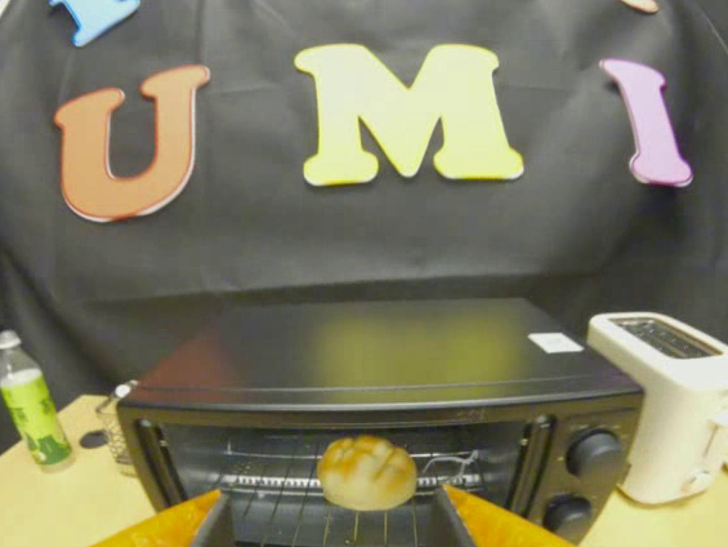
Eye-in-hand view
Q1. For the black toaster oven near (388,407) and the point at (93,151), whose distance to the camera is larger?
A) the black toaster oven near (388,407) B) the point at (93,151)
A1. B

Q2. Tell me which of the round golden bun near (366,472) and the point at (49,434) sits nearer to the lens.
A) the round golden bun near (366,472) B) the point at (49,434)
A2. A

Q3. how far away is the point at (501,480) from the camera in this shot
A) 251.4cm B) 24.6cm C) 53.4cm D) 115.8cm
A3. B

Q4. Along the viewing direction, how far away is the point at (208,176)?
A) 60.8cm B) 127.8cm
A4. A

Q5. I'd like to know the distance between the round golden bun near (366,472) and the black toaster oven near (388,407).
A) 9.3cm B) 14.1cm
A5. A

Q6. Order the point at (34,448) and the point at (49,359) by distance to the camera: which is closest?
A) the point at (49,359) B) the point at (34,448)
A6. B

Q7. Tell me how far into the scene the point at (245,281) sits, measured from the camera.
A) 34.4cm B) 10.9cm C) 19.4cm D) 61.2cm
A7. D

